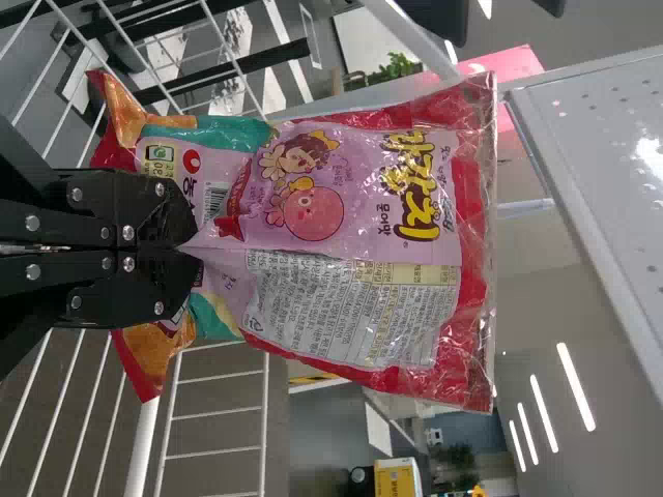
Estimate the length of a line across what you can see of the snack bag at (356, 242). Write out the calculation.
Actual size ≈ 13.4 cm
Edge pixels: (188, 242), (488, 242)
Size in the image = 488 - 188 = 300 px
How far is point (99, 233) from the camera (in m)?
0.12
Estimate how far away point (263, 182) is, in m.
0.18
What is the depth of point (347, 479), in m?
4.16
